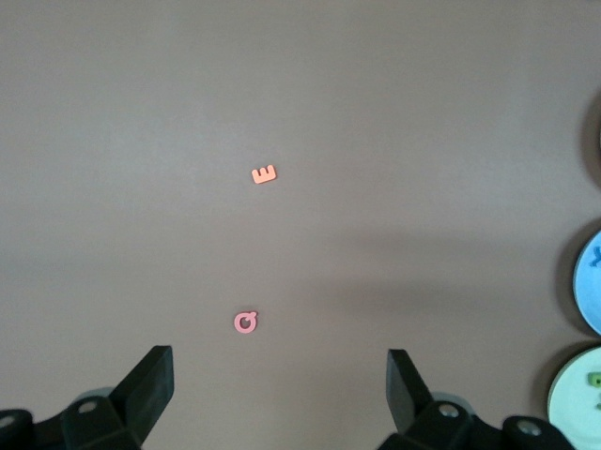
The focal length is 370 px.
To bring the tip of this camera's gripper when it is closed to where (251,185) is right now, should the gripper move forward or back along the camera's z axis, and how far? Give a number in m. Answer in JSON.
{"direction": "forward", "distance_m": 0.375}

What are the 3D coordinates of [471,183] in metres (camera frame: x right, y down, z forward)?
(0.251, -0.068, 0.539)

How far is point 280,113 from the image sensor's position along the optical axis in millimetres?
529

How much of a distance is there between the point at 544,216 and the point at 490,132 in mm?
151

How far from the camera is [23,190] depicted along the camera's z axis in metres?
0.54

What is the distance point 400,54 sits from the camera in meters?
0.52

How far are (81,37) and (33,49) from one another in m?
0.07

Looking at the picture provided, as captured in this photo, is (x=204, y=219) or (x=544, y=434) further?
(x=204, y=219)

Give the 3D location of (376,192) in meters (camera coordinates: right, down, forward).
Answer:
(0.108, -0.054, 0.541)

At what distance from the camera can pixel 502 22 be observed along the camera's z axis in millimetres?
518

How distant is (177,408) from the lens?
574 millimetres

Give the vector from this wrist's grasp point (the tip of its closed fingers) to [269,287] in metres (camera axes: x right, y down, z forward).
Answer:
(-0.042, 0.027, 0.390)

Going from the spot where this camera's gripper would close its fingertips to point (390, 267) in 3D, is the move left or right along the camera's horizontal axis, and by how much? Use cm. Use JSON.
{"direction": "right", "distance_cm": 14.2}

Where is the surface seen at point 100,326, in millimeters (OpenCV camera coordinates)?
(-316, 152, 560)

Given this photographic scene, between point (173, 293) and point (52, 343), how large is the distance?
8.24 inches

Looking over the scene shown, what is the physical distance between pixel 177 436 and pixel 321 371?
0.841 feet

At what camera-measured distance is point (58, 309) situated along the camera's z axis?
557mm

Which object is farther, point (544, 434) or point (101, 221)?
point (101, 221)

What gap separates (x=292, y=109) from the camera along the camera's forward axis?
529 millimetres

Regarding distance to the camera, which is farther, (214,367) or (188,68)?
(214,367)

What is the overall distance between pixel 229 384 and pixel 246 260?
0.20 metres

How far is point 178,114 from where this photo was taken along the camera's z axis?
0.53 metres

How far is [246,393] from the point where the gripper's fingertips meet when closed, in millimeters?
459

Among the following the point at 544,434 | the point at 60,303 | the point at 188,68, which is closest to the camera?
the point at 544,434

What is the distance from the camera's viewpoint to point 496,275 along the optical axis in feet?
1.81

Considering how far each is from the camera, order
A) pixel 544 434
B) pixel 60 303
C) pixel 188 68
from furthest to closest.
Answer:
pixel 60 303
pixel 188 68
pixel 544 434

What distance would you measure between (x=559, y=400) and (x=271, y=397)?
0.45 meters
